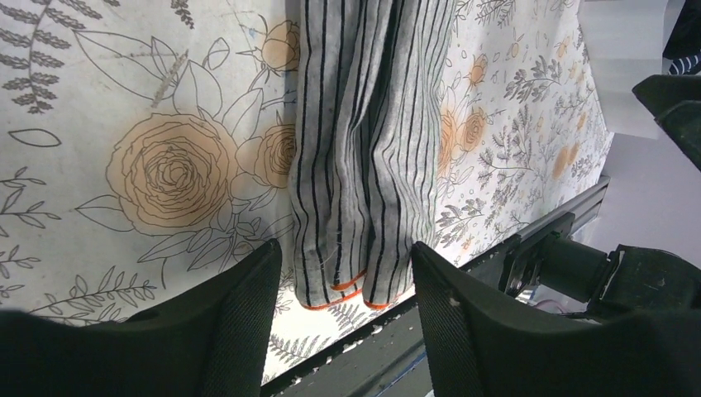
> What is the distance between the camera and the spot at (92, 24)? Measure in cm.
Looking through the camera, the spot at (92, 24) is about 8.8 cm away.
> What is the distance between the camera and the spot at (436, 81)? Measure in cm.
Looking through the camera, the spot at (436, 81) is about 17.0 cm away.
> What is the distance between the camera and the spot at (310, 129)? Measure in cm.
Looking through the camera, the spot at (310, 129) is about 13.4 cm away.
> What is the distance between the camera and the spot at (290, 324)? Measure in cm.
Looking through the camera, the spot at (290, 324) is about 17.4 cm away.
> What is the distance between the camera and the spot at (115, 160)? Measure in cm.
Looking through the camera, the spot at (115, 160) is about 10.1 cm away.
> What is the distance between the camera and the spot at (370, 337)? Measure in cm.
Looking through the camera, the spot at (370, 337) is about 23.0 cm away.
